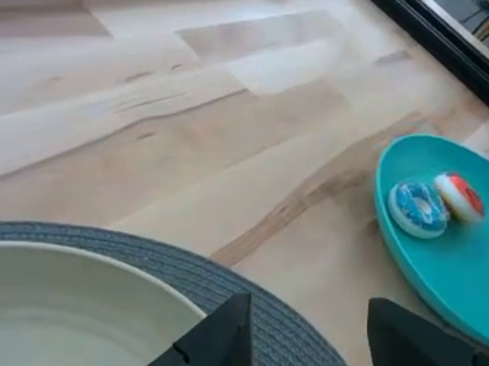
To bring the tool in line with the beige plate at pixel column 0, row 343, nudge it left.
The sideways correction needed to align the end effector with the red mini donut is 13.5 centimetres to the right.
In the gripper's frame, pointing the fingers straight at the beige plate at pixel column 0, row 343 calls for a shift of 12.2 centimetres to the left and 4.2 centimetres down.
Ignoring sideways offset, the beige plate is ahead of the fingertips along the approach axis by 4.9 centimetres.
